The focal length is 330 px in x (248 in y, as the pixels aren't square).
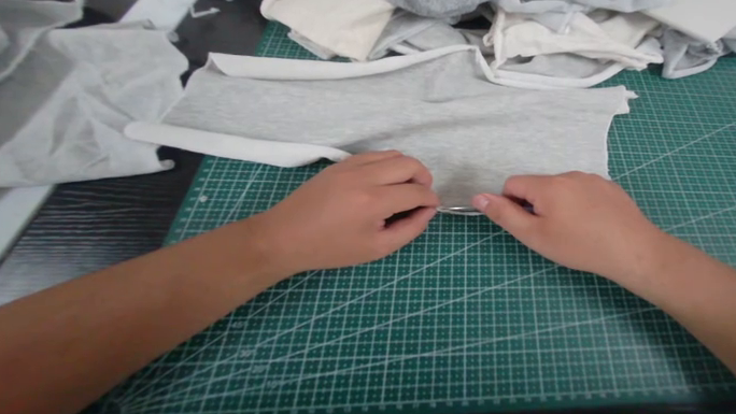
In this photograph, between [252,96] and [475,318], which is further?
[252,96]

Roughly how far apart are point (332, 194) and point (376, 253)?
5.9 cm

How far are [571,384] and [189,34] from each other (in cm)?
51.4

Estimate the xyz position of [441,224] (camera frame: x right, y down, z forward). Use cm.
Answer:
(5.8, 2.0, 27.1)

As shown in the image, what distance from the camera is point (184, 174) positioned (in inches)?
12.44

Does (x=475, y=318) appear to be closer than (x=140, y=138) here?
Yes

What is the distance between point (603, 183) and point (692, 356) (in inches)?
7.11

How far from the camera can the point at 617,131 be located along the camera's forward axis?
0.263 m

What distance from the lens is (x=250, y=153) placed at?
0.289m

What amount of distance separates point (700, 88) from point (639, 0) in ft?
0.495

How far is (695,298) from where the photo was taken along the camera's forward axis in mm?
161

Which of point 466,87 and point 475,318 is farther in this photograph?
point 466,87

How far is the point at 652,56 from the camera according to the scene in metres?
0.240

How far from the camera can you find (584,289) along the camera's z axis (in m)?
0.241

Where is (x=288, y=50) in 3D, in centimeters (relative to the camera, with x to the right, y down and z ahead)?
(-8.2, -21.0, 33.8)

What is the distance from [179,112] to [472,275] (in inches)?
12.01

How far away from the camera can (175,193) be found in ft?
1.029

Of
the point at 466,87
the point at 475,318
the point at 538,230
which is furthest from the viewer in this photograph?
the point at 466,87

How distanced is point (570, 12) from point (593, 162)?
0.205 metres

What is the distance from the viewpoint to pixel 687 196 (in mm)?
241

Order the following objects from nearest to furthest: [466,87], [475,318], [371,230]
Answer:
[371,230] < [475,318] < [466,87]

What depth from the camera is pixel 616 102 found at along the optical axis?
240mm

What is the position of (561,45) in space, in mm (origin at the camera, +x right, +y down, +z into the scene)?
(186, -210, 259)
